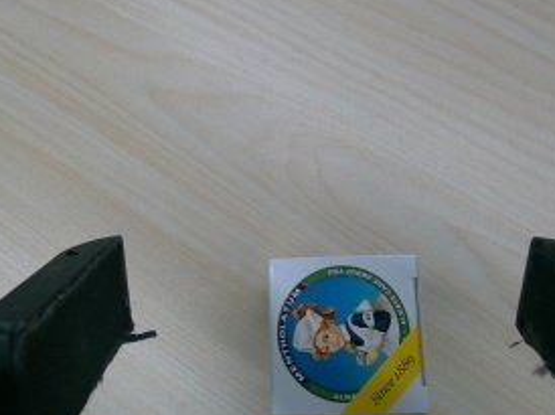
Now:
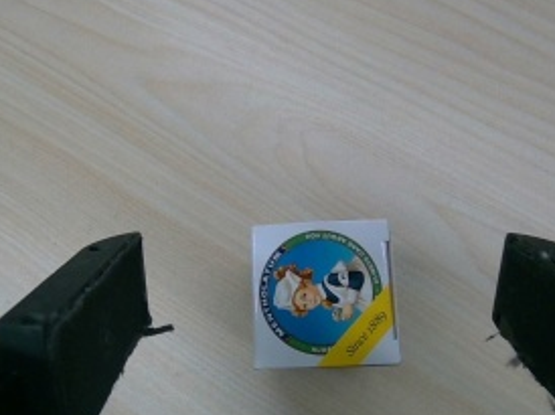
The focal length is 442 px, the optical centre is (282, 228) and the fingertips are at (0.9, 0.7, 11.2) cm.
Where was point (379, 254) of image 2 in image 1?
[407, 292]
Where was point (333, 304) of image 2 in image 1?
[357, 347]
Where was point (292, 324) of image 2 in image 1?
[313, 368]
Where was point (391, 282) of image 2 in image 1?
[419, 323]
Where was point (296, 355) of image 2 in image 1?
[317, 402]
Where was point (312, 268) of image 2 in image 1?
[335, 307]
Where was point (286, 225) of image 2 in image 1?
[306, 259]
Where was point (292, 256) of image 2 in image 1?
[313, 293]
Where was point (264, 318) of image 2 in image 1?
[282, 360]
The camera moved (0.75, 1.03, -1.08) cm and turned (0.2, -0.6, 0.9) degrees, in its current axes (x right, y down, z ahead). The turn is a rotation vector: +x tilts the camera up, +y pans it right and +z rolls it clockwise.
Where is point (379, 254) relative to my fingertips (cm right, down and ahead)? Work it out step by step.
Same point in image 1: (407, 292)
Lens distortion: small
With the camera's turn undone = (407, 292) rotated by (-0.2, 0.6, -0.9) degrees = (413, 292)
Parallax in y = 292 - 254 = 38 px
Pixels from centre = 292 - 228 = 64 px
Depth = (focal length × move down - pixels from centre × move ahead) / parallax = (442 × 1.03 - 64 × (-1.08)) / 38 = (455.26 - (-69.12)) / 38 = 524.38 / 38 = 13.8 cm
Right of the camera = (x - centre x) × depth / focal length = (379 - 282) × 13.8 / 442 = 3.0 cm
Down from the camera = (y - centre y) × depth / focal length = (254 - 228) × 13.8 / 442 = 0.8 cm
From the fingertips = (right, down, depth) - fingertips = (3.0, 0.8, 13.8) - (0.9, 0.7, 11.2) = (2.1, 0.1, 2.6) cm
Between the fingers? no
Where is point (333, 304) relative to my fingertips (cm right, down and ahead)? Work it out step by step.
Same point in image 1: (357, 347)
Lens distortion: small
With the camera's turn undone = (357, 347) rotated by (-0.2, 0.6, -0.9) degrees = (364, 348)
Parallax in y = 348 - 304 = 44 px
Pixels from centre = 348 - 228 = 120 px
Depth = (focal length × move down - pixels from centre × move ahead) / parallax = (442 × 1.03 - 120 × (-1.08)) / 44 = (455.26 - (-129.6)) / 44 = 584.86 / 44 = 13.3 cm
Right of the camera = (x - centre x) × depth / focal length = (333 - 282) × 13.3 / 442 = 1.5 cm
Down from the camera = (y - centre y) × depth / focal length = (304 - 228) × 13.3 / 442 = 2.3 cm
From the fingertips = (right, down, depth) - fingertips = (1.5, 2.3, 13.3) - (0.9, 0.7, 11.2) = (0.6, 1.6, 2.1) cm
Between the fingers? no
